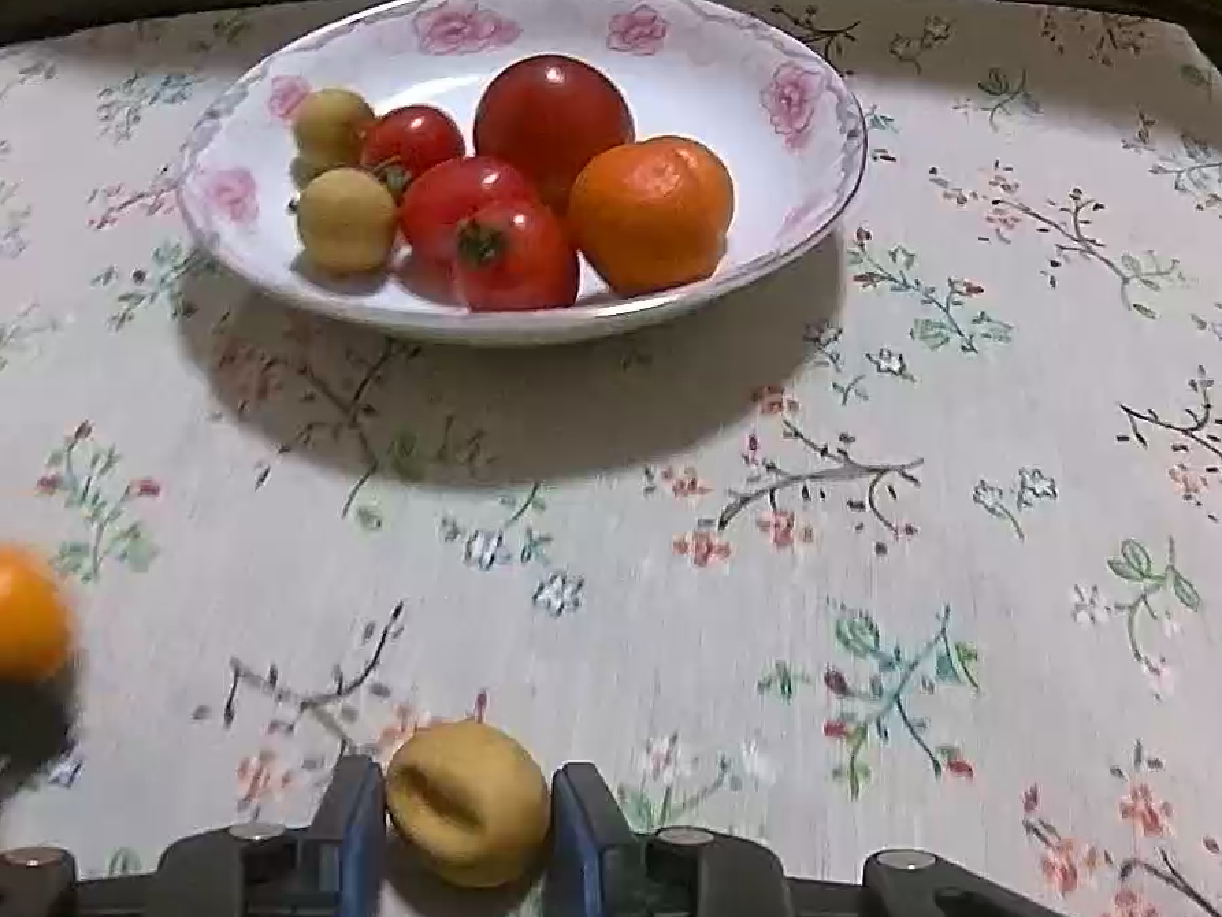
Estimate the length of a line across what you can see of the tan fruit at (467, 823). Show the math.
True size ≈ 2.6 cm
Endpoints: (463, 719), (470, 890)
Size in pixels = sqrt((470 - 463)^2 + (890 - 719)^2) = 171 px
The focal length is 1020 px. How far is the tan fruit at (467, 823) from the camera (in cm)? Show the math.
Distance from the camera = focal length * true size / size in pixels = 1020 * 2.6 / 171 = 15.5 cm
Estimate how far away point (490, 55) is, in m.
0.311
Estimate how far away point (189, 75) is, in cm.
36.3
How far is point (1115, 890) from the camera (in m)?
0.147
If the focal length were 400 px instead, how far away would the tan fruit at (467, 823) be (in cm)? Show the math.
Distance from the camera = focal length * true size / size in pixels = 400 * 2.6 / 171 = 6.1 cm
